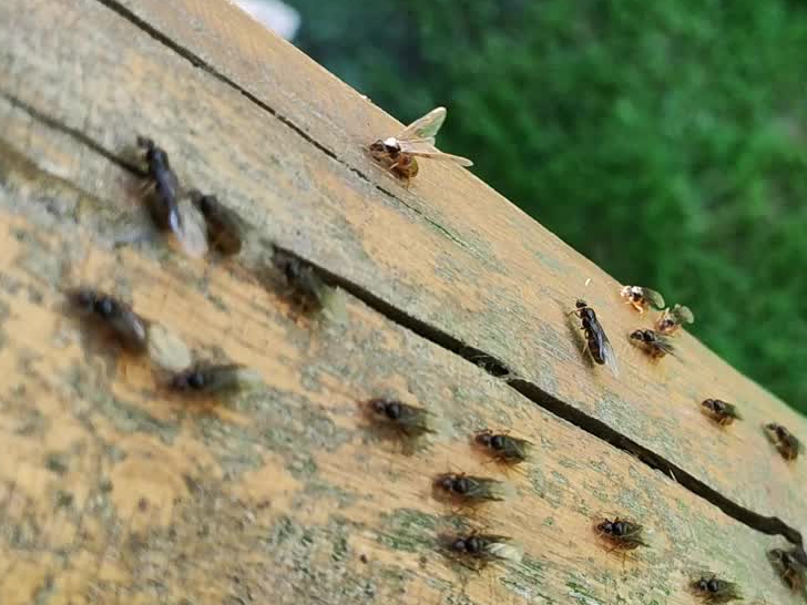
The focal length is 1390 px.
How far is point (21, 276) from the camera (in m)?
0.10
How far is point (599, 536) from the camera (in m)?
0.13
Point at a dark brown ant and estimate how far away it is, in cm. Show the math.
Location: (169, 201)
Edge pixels: (139, 137), (197, 256)
Span in pixels = sqrt((197 - 139)**2 + (256 - 137)**2) = 132 px
Actual span ~ 1.0 cm
Depth = focal length * actual span / span in pixels = 1390 * 1.0 / 132 = 10.5 cm
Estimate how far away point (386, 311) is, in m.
0.12
